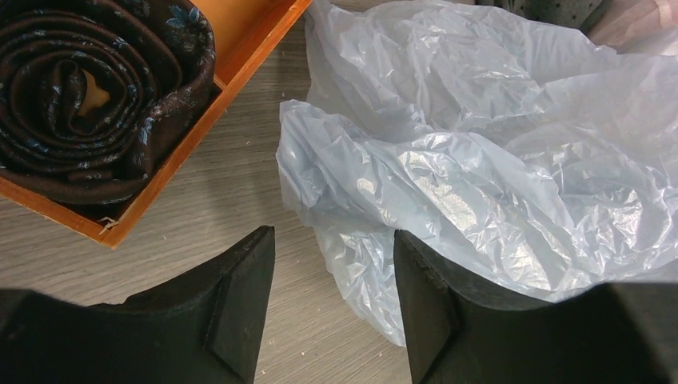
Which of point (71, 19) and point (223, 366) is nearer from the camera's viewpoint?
point (223, 366)

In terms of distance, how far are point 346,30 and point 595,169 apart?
16.4cm

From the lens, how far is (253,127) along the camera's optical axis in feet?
0.752

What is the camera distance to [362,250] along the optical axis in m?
0.187

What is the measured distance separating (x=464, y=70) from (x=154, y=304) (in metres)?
0.199

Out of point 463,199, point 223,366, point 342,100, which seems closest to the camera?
point 223,366

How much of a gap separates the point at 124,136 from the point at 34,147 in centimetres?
3.1

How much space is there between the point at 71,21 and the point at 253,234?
107 millimetres

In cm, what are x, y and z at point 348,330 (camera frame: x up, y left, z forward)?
(-12.1, -0.9, 30.6)

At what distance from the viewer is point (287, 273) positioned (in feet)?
0.852

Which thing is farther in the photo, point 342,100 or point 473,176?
point 342,100

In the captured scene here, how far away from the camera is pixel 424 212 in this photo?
16.9cm

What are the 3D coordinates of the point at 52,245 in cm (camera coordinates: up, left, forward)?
(-2.6, 14.4, 17.2)

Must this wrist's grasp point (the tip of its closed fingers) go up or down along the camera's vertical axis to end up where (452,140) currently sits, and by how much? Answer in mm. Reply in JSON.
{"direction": "up", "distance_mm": 44}

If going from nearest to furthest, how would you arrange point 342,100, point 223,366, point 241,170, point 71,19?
point 223,366
point 71,19
point 342,100
point 241,170

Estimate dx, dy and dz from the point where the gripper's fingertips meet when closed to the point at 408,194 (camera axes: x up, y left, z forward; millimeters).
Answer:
(18, -36, 17)

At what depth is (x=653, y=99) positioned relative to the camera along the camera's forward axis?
222 millimetres

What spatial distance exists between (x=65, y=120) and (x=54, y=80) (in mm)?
16

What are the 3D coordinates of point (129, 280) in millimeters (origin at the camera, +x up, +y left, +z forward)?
(-49, 119, 195)

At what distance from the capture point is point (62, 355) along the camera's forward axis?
0.040 meters

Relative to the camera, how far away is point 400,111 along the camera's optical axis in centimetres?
18.1

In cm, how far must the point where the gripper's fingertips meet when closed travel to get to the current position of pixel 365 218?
2.8

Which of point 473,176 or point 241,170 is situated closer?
point 473,176

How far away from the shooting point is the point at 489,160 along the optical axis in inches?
6.89

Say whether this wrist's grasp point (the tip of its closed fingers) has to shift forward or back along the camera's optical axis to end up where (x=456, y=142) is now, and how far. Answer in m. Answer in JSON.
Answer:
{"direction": "forward", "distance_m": 0.021}

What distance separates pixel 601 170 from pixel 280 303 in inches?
8.93

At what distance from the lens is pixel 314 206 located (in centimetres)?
17.4
